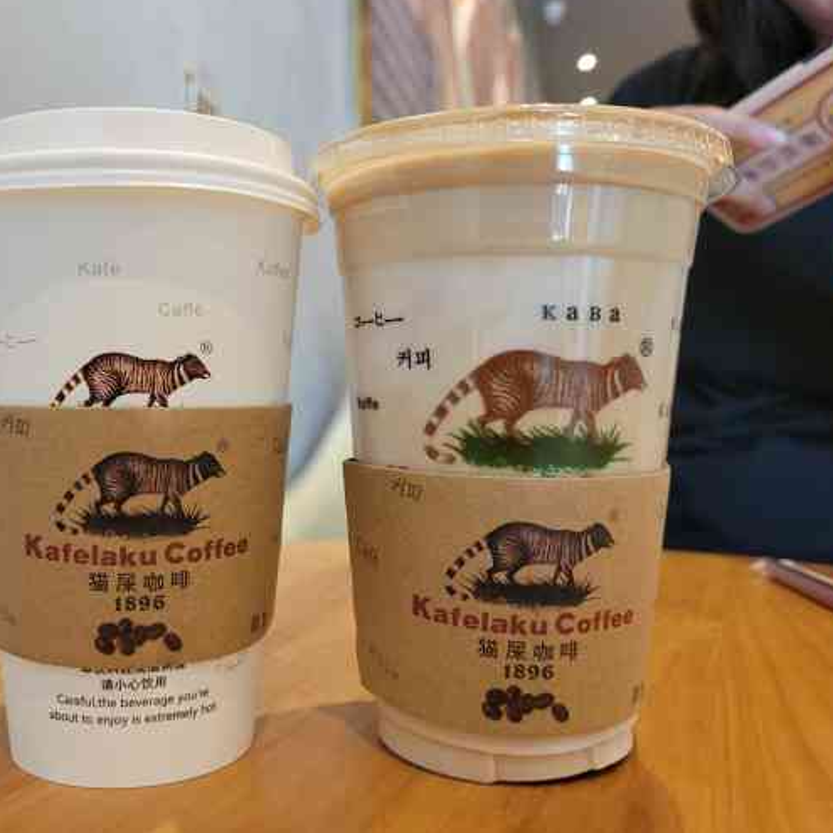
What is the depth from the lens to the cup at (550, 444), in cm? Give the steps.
Edges: (522, 105), (522, 782)
True size across the view ≈ 18.1 cm
Size in pixels = 782 − 105 = 677 px
Focal length ≈ 880 px
Distance from the camera = focal length × true size ÷ size in pixels = 880 × 18.1 ÷ 677 = 23.5 cm
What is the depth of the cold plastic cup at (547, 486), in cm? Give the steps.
Edges: (522, 105), (522, 784)
True size across the view ≈ 18.1 cm
Size in pixels = 784 − 105 = 679 px
Distance from the camera = focal length × true size ÷ size in pixels = 880 × 18.1 ÷ 679 = 23.5 cm
